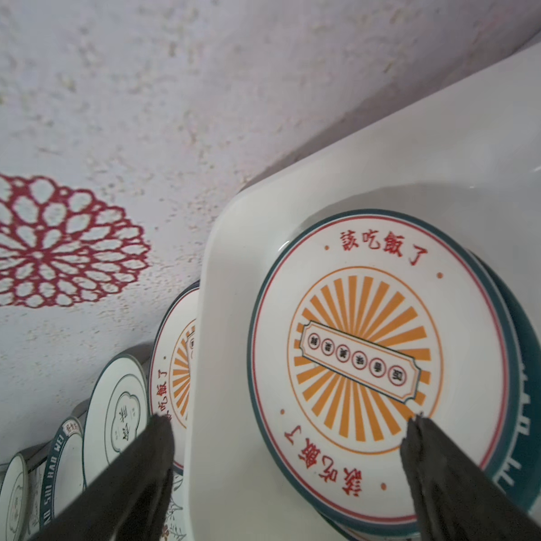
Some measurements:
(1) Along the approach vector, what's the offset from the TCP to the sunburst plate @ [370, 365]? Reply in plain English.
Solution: The remaining forward travel before the fingers are even with the sunburst plate @ [370, 365] is 8.5 cm.
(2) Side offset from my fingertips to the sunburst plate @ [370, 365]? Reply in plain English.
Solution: Centering the tool tip on the sunburst plate @ [370, 365] calls for a sideways translation of 5.1 cm to the right.
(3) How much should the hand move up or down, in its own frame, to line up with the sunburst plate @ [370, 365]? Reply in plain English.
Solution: In the gripper's own frame, the vertical correction needed to align with the sunburst plate @ [370, 365] is 5.6 cm down.
